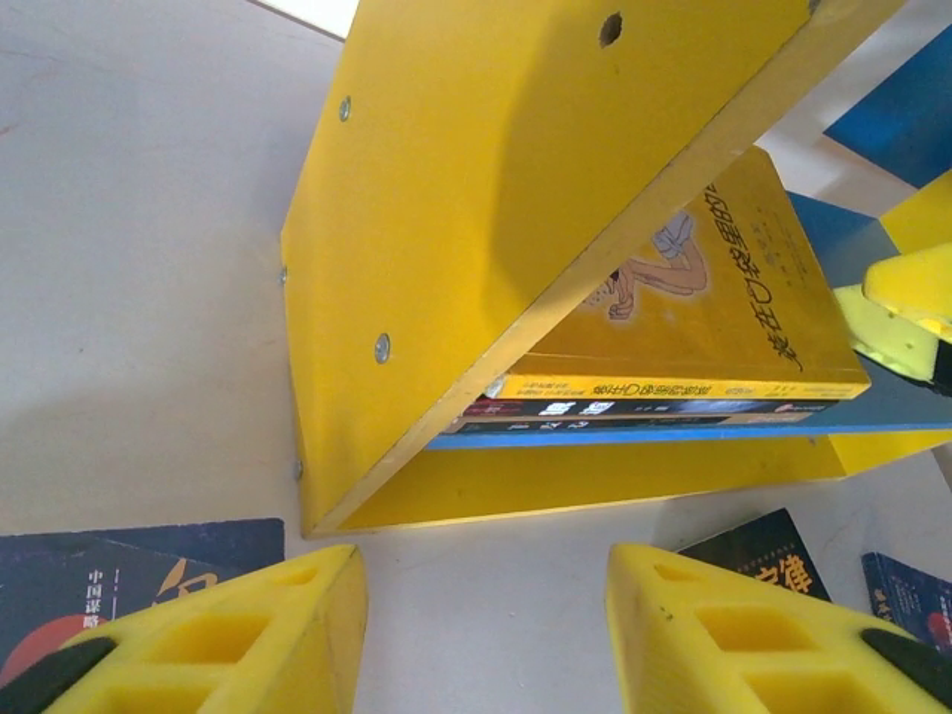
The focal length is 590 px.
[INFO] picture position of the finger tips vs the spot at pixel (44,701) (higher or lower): higher
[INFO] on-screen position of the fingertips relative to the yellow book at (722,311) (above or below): below
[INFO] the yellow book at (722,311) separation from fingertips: 19.0 centimetres
